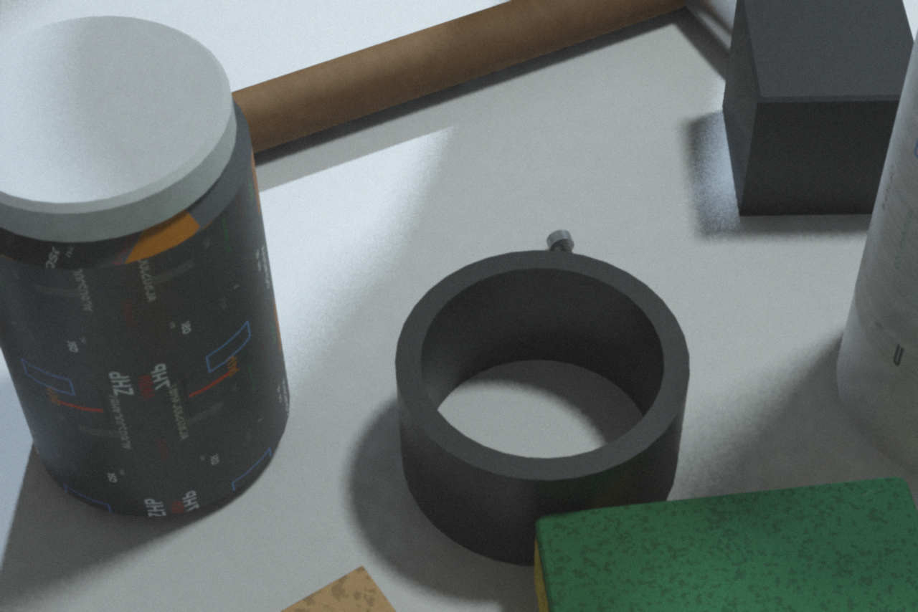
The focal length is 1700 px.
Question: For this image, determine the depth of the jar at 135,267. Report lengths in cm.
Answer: The z-distance from the camera to the jar at 135,267 is 45.8 centimetres.

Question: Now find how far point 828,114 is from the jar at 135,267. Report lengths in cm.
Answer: The vector from the jar at 135,267 to point 828,114 has a length of 26.2 centimetres.

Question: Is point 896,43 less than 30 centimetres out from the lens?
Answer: No.

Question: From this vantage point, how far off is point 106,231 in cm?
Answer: The distance between the lens and point 106,231 is 45.0 centimetres.

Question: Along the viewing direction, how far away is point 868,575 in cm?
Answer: The distance from the camera to point 868,575 comes out to 49.4 centimetres.

